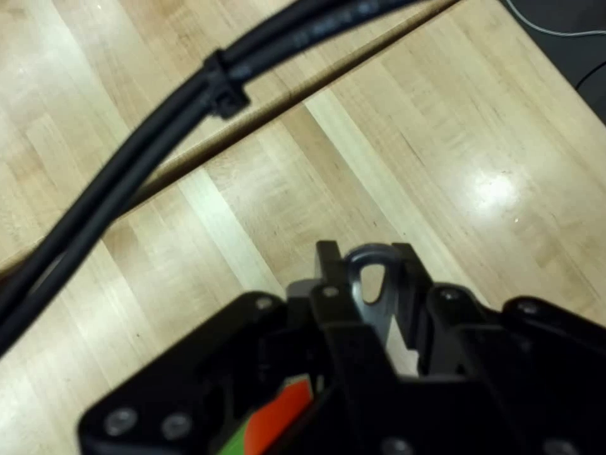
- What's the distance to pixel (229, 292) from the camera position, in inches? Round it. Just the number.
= 15
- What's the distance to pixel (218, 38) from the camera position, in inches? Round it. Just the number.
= 16
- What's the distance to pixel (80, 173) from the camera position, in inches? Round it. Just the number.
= 15
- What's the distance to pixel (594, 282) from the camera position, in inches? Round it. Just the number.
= 15
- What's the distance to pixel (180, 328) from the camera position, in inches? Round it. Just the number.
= 15
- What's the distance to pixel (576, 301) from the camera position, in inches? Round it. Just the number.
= 15
